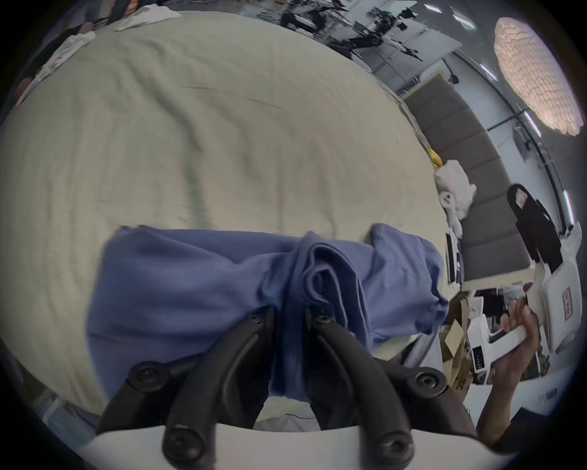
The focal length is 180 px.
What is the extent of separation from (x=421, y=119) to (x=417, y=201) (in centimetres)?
79.7

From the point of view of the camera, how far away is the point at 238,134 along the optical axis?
0.488 feet

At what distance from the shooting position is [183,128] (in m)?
0.12

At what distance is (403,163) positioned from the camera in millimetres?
353

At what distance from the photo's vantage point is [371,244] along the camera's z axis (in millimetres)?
207

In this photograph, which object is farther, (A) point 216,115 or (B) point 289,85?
(B) point 289,85

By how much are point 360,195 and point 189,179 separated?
0.20 m

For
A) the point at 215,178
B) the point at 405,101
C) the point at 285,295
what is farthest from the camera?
the point at 405,101

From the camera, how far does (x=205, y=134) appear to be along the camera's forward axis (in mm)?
131

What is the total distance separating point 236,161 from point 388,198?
23.9cm

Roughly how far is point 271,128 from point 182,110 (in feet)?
0.32

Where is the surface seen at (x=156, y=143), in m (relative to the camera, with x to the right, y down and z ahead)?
(-0.116, -0.078, 0.107)

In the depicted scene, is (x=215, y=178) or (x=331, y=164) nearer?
(x=215, y=178)

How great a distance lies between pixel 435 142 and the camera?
24.79 inches

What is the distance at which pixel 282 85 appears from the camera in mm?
205

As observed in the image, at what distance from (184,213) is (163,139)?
74 mm

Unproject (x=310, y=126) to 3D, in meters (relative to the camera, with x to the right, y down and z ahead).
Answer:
(0.023, -0.144, 0.206)

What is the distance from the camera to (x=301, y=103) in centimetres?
21.2

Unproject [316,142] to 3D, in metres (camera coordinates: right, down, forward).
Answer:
(0.029, -0.116, 0.202)

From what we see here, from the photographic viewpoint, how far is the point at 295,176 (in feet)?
0.56

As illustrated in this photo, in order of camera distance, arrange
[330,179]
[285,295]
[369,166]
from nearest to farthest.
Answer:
[285,295] < [330,179] < [369,166]

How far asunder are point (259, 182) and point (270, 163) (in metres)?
0.03

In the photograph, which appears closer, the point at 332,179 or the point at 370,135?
the point at 332,179
